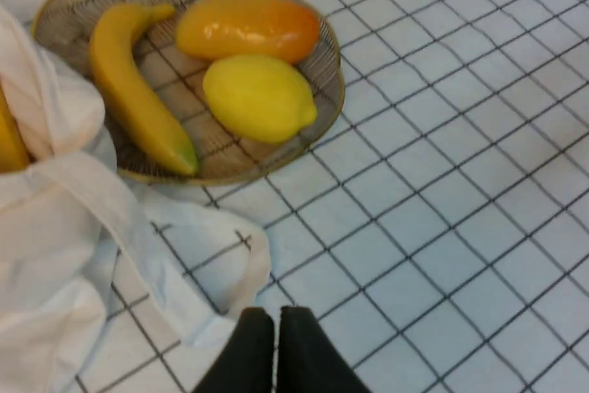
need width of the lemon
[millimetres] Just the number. 77
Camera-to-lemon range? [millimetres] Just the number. 425
